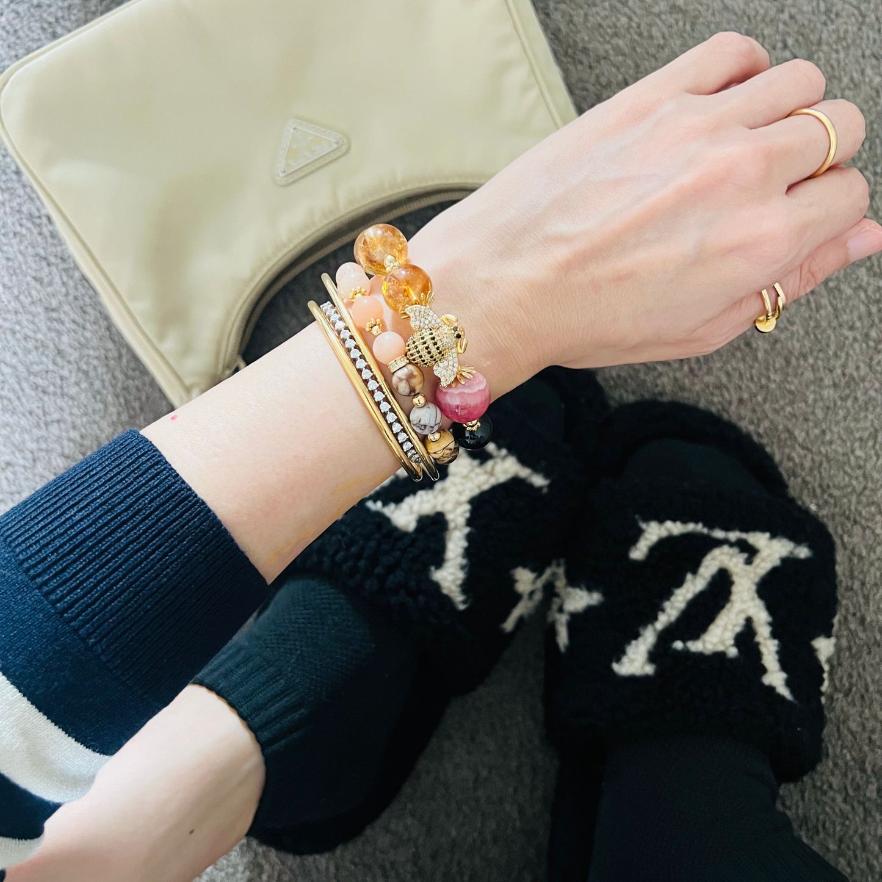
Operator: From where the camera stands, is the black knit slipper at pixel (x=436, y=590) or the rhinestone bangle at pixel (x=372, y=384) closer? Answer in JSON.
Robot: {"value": "rhinestone bangle"}
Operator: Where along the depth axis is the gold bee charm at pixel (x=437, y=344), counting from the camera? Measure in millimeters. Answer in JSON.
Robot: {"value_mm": 246}
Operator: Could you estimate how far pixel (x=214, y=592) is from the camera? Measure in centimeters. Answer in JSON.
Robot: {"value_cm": 23.6}
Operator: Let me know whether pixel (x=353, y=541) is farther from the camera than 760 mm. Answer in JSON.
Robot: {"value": false}
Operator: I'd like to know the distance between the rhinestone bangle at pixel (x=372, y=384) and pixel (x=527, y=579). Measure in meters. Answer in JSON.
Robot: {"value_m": 0.149}
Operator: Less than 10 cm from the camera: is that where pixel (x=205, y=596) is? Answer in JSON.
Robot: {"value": false}
